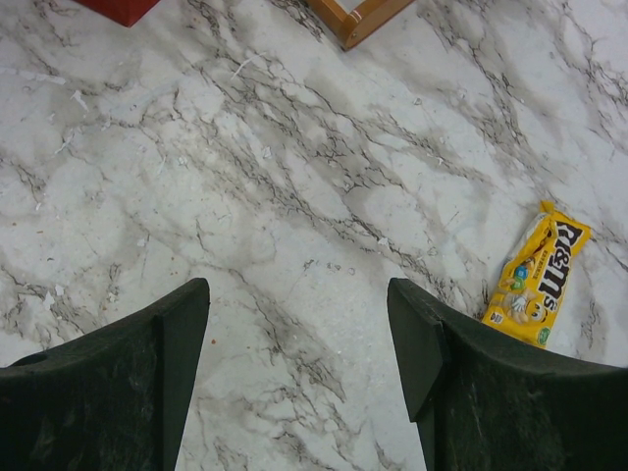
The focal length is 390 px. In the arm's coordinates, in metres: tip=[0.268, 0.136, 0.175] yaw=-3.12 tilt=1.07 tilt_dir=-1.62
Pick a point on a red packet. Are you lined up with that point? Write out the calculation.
Red packet: pixel (130, 17)
Spot straight below the gripper: (279, 298)
Gap right in the image ≈ -0.127 m
Gap up in the image ≈ 0.232 m
Image right, in the arm's axes = (cos(yaw), sin(yaw)) = (cos(-3.12), sin(-3.12)) = (-1.000, -0.022)
Image up, in the arm's axes = (-sin(yaw), cos(yaw)) = (0.022, -1.000)
Move = gap right × image right + gap up × image up = -0.127 × (-1.000, -0.022) + 0.232 × (0.022, -1.000) = (0.132, -0.229) m
New position = tip + move = (0.268, 0.136) + (0.132, -0.229) = (0.400, -0.093) m
Distance to move = √(0.132² + (-0.229)²) = 0.264 m
Lined up (within 0.02 m)? 0.264 ≥ 0.02, so no
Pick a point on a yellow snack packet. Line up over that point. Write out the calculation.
Yellow snack packet: pixel (526, 299)
Spot straight below the gripper: (279, 298)
Gap right in the image ≈ 0.196 m
Gap up in the image ≈ -0.003 m
Image right, in the arm's axes = (cos(yaw), sin(yaw)) = (cos(-3.12), sin(-3.12)) = (-1.000, -0.022)
Image up, in the arm's axes = (-sin(yaw), cos(yaw)) = (0.022, -1.000)
Move = gap right × image right + gap up × image up = 0.196 × (-1.000, -0.022) + (-0.003) × (0.022, -1.000) = (-0.196, -0.001) m
New position = tip + move = (0.268, 0.136) + (-0.196, -0.001) = (0.072, 0.135) m
Distance to move = √((-0.196)² + (-0.001)²) = 0.196 m
Lined up already (within 0.02 m)? 0.196 ≥ 0.02, so no
